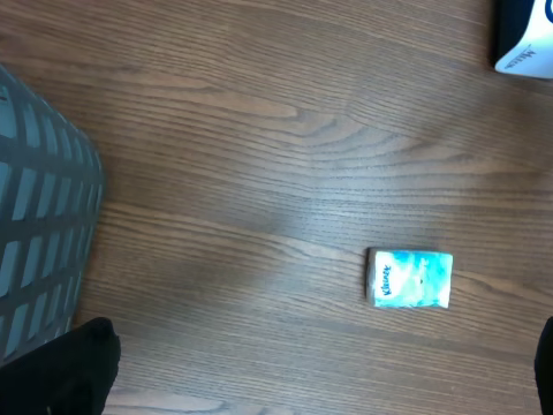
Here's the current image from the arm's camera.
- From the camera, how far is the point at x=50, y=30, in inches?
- 13.5 inches
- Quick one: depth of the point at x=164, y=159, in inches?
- 13.7 inches
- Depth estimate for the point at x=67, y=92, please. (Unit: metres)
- 0.343 metres
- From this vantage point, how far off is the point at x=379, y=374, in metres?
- 0.363 metres
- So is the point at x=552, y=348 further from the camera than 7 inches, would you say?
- No
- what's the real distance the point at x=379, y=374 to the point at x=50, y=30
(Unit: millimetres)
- 441 millimetres
